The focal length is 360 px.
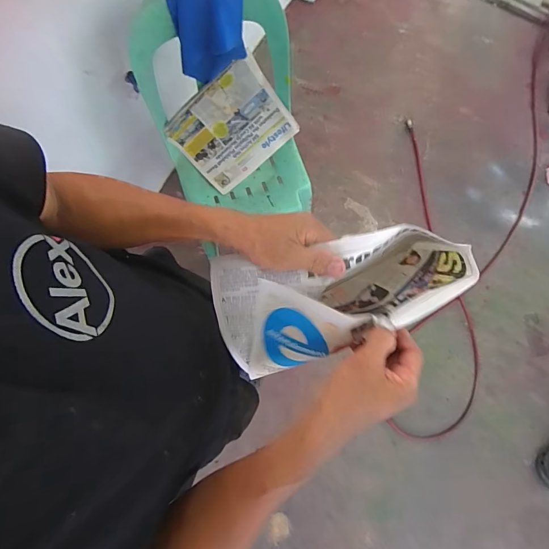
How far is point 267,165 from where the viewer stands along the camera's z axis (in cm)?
116.1

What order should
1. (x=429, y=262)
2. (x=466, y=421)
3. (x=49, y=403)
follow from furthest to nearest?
(x=466, y=421)
(x=429, y=262)
(x=49, y=403)

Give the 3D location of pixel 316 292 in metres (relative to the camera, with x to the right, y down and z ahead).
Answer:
(0.048, 0.021, 0.420)

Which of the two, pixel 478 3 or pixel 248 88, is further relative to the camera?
pixel 478 3

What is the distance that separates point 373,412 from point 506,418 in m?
1.42

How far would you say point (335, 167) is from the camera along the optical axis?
1578mm

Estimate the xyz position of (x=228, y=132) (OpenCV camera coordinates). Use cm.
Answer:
(-14.5, -44.5, 114.0)

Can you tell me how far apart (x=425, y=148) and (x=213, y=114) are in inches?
39.82

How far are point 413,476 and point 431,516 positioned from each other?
0.14 metres

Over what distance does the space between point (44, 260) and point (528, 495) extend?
6.262 ft

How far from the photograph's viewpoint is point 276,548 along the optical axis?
1.30 metres

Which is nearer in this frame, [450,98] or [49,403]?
[49,403]

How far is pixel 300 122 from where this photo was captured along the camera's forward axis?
1.58 meters

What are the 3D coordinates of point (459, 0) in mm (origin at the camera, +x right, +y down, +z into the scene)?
(876, -1302, 1721)

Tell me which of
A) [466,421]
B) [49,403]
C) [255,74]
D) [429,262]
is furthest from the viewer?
[466,421]

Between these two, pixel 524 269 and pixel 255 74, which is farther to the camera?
pixel 524 269

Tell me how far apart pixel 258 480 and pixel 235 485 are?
2.5 cm

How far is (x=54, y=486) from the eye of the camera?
204mm

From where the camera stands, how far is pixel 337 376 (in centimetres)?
37.0

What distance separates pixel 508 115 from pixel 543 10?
0.60 meters

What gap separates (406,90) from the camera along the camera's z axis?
1.65 metres

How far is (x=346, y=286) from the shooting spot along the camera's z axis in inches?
23.48

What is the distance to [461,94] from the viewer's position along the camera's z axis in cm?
164.8
